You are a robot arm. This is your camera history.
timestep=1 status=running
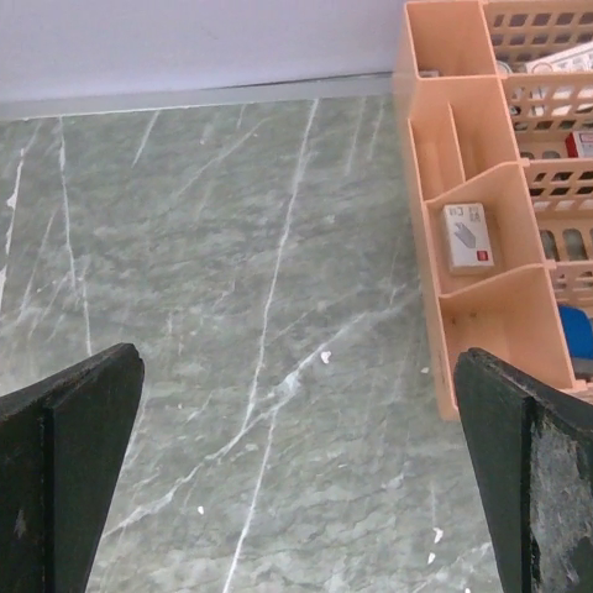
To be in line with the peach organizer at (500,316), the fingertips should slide 149 millimeters to the right.
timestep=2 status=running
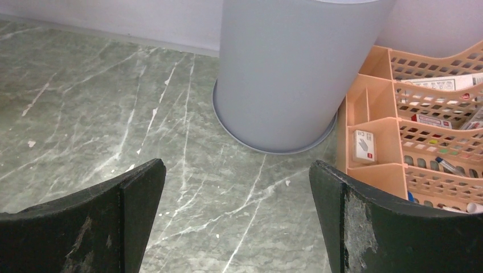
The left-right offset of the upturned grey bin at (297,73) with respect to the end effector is 65 millimeters to the right.
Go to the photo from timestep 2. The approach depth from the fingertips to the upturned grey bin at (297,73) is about 159 millimeters.
